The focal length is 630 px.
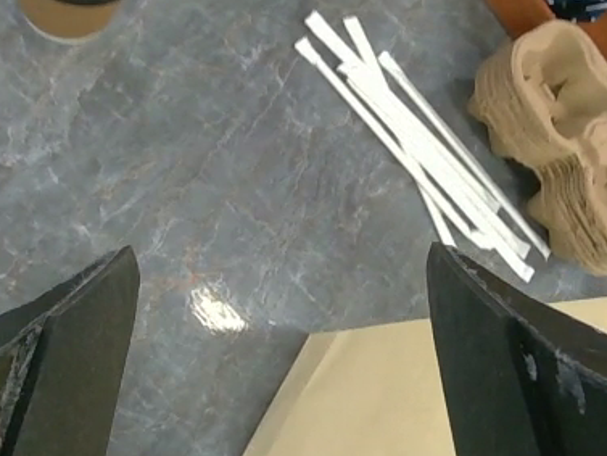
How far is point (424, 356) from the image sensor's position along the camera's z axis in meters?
0.331

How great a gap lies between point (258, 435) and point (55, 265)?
177mm

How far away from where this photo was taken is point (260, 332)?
46.3 centimetres

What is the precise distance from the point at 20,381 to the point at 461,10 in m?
0.594

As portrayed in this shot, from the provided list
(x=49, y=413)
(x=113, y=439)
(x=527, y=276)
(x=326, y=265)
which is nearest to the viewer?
(x=49, y=413)

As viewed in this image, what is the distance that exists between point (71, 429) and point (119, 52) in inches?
15.50

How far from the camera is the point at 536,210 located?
55.8cm

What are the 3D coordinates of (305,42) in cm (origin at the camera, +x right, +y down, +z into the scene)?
(0.1, -15.3, 51.3)

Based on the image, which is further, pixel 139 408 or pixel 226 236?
pixel 226 236

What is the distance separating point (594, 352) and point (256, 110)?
1.395ft

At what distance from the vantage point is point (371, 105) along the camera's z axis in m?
0.528

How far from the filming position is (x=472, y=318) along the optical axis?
11.6 cm

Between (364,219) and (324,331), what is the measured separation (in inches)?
3.77

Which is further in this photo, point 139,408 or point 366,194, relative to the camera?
point 366,194

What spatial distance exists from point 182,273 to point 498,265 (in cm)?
28.1

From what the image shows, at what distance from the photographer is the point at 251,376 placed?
45.6cm

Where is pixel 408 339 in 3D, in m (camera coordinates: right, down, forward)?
(0.058, 0.061, 0.356)

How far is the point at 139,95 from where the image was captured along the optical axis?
453mm

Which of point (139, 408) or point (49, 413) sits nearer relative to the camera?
point (49, 413)

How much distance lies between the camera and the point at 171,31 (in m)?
0.471

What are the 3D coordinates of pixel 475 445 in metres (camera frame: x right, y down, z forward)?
(0.031, 0.039, 0.116)

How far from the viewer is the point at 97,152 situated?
434mm

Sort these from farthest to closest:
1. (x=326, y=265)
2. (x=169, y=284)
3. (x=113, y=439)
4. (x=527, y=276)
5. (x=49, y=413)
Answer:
(x=527, y=276)
(x=326, y=265)
(x=169, y=284)
(x=113, y=439)
(x=49, y=413)
